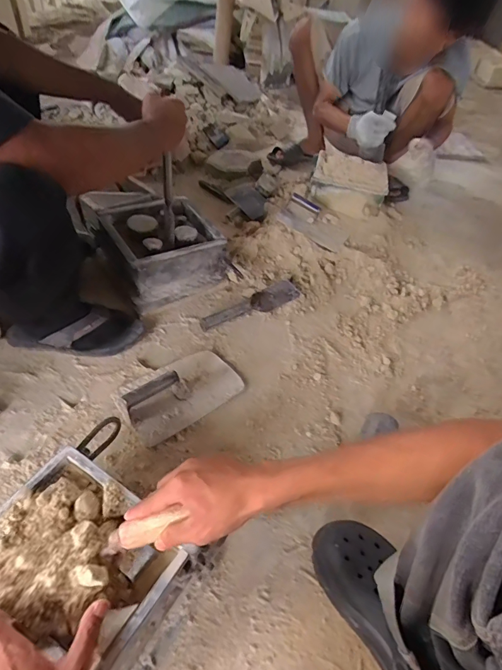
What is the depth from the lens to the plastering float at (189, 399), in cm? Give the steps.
Opposite edges: (126, 422), (229, 365)
Real size parallel to the image plane ~ 22.4 cm
Apparent size = sqrt((229 - 126)**2 + (422 - 365)**2) = 118 px
Focal length ~ 400 px
Depth = focal length * real size / apparent size = 400 * 22.4 / 118 = 75.9 cm
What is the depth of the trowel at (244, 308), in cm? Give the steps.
Opposite edges: (204, 331), (295, 286)
Real size parallel to the image plane ~ 24.3 cm
Apparent size = sqrt((295 - 204)**2 + (331 - 286)**2) = 102 px
Depth = focal length * real size / apparent size = 400 * 24.3 / 102 = 95.3 cm
